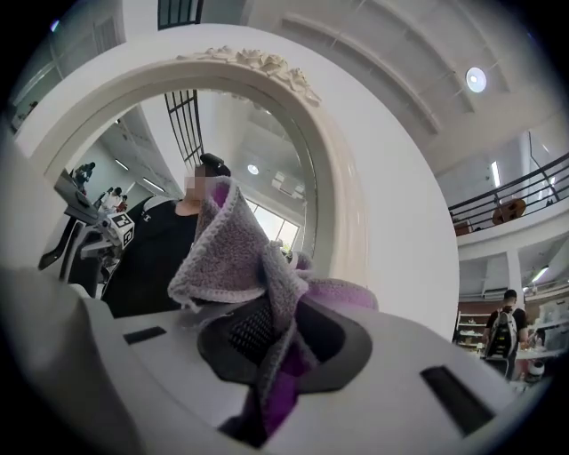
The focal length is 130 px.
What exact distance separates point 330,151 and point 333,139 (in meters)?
0.028

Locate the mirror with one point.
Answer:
(160, 177)

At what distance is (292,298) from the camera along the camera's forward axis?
0.261 ft

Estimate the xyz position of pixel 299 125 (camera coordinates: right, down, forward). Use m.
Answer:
(0.018, -0.149, 0.173)

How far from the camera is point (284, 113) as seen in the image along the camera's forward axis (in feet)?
0.605

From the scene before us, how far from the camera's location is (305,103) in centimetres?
15.4

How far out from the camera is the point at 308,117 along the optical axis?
0.501 ft

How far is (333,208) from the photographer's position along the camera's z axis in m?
0.115

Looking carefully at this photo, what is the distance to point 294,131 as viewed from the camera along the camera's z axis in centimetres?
18.6

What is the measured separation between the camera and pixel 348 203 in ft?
0.390

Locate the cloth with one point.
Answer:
(226, 252)

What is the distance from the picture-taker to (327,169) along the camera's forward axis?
133 millimetres

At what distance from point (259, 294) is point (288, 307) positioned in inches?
0.86

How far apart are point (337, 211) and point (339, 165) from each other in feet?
0.185

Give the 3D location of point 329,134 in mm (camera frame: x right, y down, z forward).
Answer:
(52, -114, 145)
